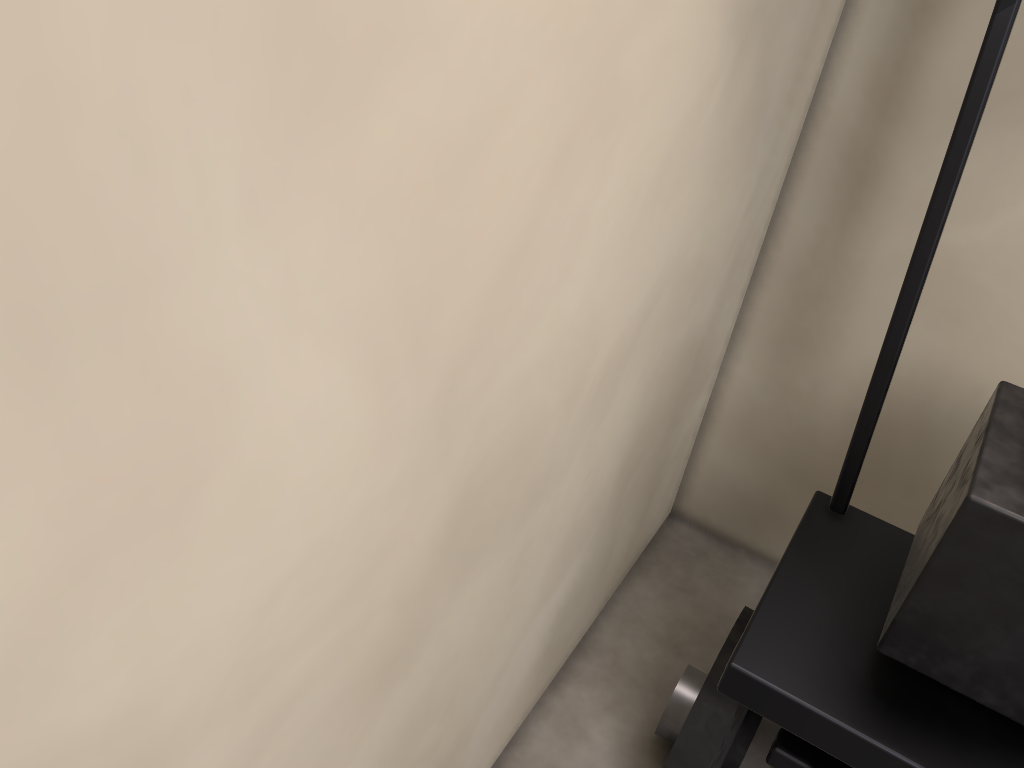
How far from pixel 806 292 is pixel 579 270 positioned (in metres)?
1.127

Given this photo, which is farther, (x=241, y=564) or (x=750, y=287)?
(x=750, y=287)

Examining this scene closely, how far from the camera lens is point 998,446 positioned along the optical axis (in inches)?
57.36

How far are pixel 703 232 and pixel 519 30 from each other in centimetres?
87.0

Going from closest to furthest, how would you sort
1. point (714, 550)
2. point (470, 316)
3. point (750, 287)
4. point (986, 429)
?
point (470, 316)
point (986, 429)
point (750, 287)
point (714, 550)

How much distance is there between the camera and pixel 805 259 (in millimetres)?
2037

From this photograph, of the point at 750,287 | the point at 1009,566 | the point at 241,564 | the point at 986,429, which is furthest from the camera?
the point at 750,287

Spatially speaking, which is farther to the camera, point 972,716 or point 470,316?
point 972,716

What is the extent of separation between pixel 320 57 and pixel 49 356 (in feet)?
0.757

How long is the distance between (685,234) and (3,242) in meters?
1.164

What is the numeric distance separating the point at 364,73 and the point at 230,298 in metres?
0.167

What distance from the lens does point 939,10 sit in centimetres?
169.4

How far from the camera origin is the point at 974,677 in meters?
1.482

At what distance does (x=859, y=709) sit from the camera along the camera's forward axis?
4.993 feet

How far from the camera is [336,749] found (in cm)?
106.5

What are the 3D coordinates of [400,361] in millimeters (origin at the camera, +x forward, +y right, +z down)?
(803, -96, -19)

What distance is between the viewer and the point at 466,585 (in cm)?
123.2

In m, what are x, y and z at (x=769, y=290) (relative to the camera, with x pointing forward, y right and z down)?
(2.114, 0.582, -0.211)

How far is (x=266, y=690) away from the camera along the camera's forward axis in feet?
2.769

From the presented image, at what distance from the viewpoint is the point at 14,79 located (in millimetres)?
393

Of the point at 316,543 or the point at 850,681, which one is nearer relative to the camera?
the point at 316,543

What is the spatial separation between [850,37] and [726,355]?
762mm

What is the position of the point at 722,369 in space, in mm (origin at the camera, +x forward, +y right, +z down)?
(2271, 512, -35)
